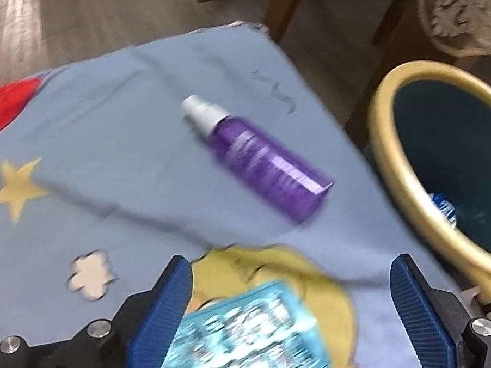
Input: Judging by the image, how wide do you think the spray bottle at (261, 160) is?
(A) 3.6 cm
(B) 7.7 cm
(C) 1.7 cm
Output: A
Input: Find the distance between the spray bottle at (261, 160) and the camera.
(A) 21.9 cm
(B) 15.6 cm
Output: A
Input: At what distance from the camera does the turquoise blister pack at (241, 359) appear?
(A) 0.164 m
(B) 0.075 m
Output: A
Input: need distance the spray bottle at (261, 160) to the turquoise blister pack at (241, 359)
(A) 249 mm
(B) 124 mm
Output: B
